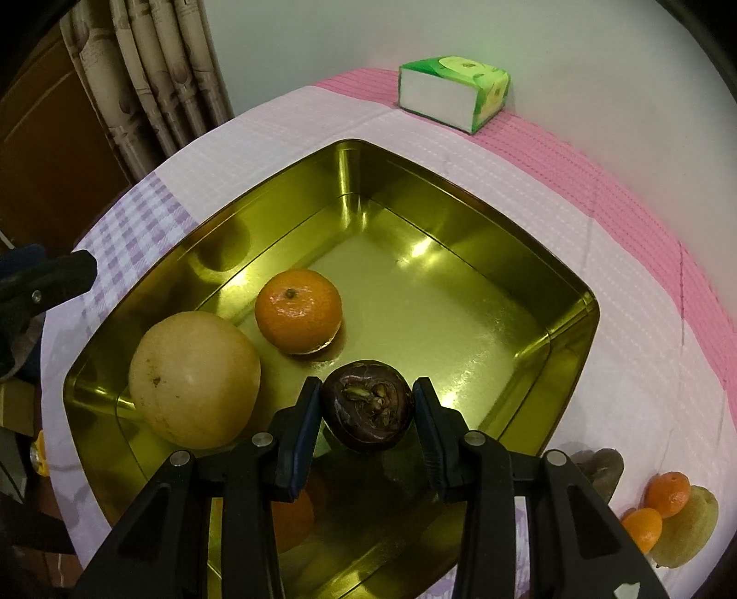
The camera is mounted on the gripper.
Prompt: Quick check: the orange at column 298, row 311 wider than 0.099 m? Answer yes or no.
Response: no

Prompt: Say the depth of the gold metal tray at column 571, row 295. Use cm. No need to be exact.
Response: about 11 cm

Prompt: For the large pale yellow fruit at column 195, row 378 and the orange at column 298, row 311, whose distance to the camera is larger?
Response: the orange

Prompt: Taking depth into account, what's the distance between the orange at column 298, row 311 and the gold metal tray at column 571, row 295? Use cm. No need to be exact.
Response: about 13 cm

